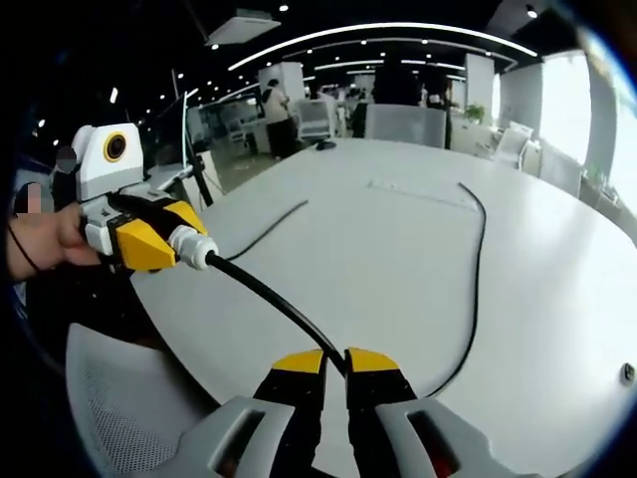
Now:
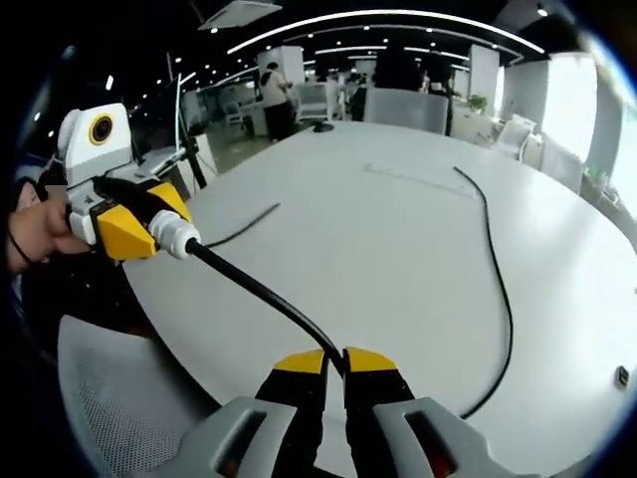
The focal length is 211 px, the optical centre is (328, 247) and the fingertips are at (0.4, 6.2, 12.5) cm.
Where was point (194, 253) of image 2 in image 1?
[212, 264]
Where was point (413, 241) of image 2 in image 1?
[416, 254]
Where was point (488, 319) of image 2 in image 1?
[486, 323]
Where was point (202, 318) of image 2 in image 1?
[212, 326]
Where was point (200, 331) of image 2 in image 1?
[210, 338]
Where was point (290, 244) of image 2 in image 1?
[299, 257]
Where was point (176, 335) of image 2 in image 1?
[183, 343]
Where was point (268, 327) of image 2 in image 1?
[278, 333]
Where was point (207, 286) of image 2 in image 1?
[216, 294]
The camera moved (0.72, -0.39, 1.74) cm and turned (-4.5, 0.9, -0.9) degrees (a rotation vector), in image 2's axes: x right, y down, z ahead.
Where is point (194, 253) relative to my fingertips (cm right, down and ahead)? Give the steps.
Match in image 1: (212, 264)
Lens distortion: too large to triangulate
Estimated depth ≈ 8.9 cm
Right of the camera ≈ -6.6 cm
Down from the camera ≈ 0.3 cm
From the fingertips = (right, down, depth) - fingertips = (-6.6, 0.3, 8.9) - (0.4, 6.2, 12.5) = (-7.0, -5.9, -3.6) cm
If I closed now, would that point be between the fingertips? no
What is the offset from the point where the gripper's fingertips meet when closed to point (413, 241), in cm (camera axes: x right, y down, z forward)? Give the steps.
Match in image 1: (416, 254)
Lens distortion: small
With the camera's turn undone = (416, 254) rotated by (4.5, -0.9, 0.9) degrees = (412, 239)
Disparity in y = 239 - 241 = -2 px, too small to triangulate
Estimated depth ≈ 33.7 cm
Right of the camera ≈ 14.4 cm
Down from the camera ≈ -1.0 cm
From the fingertips = (right, down, depth) - fingertips = (14.4, -1.0, 33.7) - (0.4, 6.2, 12.5) = (14.0, -7.2, 21.2) cm
If I closed now, would that point be between the fingertips? no
